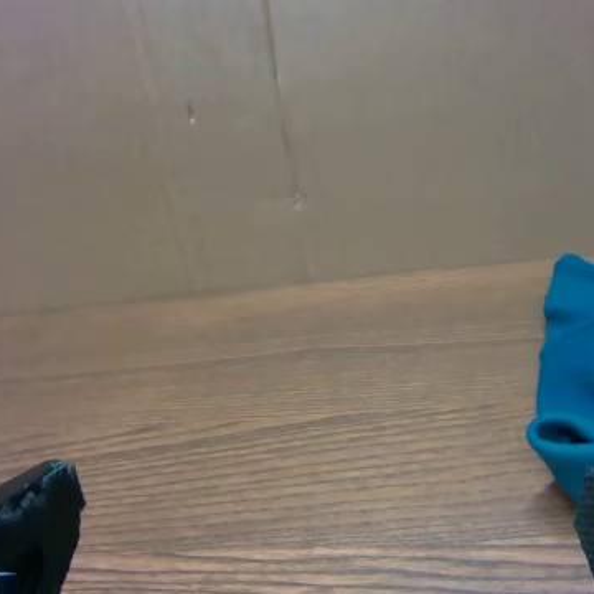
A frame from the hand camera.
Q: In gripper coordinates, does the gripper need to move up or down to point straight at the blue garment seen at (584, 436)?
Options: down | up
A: down
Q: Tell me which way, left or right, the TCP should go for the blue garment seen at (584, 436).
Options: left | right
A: right
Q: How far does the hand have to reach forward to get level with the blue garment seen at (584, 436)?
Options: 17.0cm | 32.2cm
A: 17.0cm
